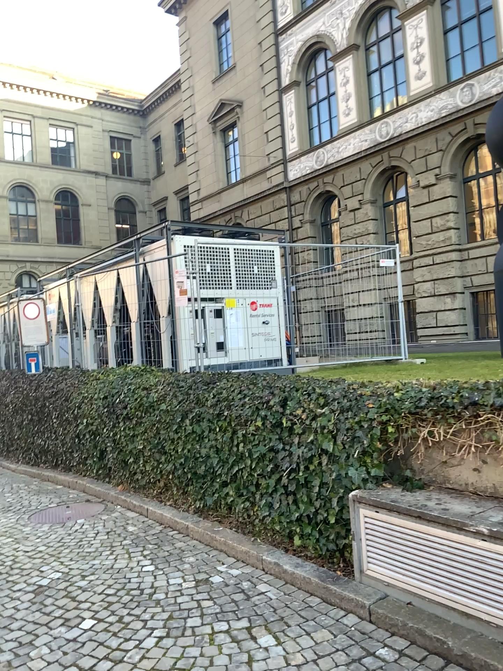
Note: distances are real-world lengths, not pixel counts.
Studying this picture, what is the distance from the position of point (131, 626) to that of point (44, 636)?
1.57 feet

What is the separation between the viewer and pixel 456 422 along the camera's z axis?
3143mm

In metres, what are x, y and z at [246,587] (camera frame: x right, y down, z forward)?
(-0.03, 1.61, 3.47)

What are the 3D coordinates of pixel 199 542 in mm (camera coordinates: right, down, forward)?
(-389, 1626, 4219)

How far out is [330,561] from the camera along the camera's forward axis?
356cm

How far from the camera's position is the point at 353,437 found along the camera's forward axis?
3.55 meters

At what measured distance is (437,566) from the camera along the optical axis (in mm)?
2865

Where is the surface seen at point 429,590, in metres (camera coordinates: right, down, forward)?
(0.94, 1.37, 2.92)

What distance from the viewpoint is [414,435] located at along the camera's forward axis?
11.1ft

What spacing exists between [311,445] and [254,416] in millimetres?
695

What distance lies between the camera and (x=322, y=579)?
339 cm

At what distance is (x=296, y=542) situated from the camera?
12.4 ft

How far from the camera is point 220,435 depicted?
185 inches

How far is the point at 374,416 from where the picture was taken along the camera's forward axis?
11.4 feet

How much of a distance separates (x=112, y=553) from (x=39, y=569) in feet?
1.69
